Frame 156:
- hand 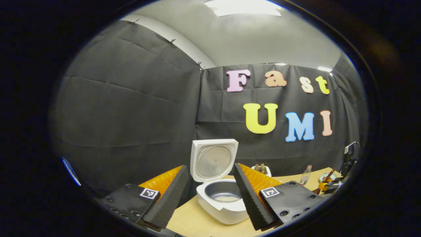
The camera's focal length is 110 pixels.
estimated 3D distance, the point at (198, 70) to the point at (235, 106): 87.6 centimetres
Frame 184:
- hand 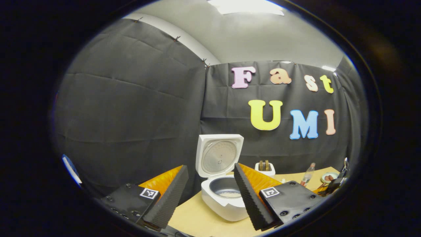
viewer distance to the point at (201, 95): 131.9 centimetres
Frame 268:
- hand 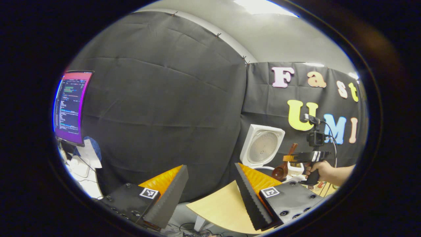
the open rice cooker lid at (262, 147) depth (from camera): 52.2 centimetres
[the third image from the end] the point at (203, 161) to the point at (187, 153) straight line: 66.6 centimetres
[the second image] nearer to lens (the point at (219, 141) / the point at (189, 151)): the point at (219, 141)
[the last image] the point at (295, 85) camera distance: 84.8 centimetres
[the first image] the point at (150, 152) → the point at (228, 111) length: 88.1 centimetres
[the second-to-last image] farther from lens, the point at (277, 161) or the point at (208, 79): the point at (208, 79)
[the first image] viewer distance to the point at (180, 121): 103.8 centimetres
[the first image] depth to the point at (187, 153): 105.9 centimetres
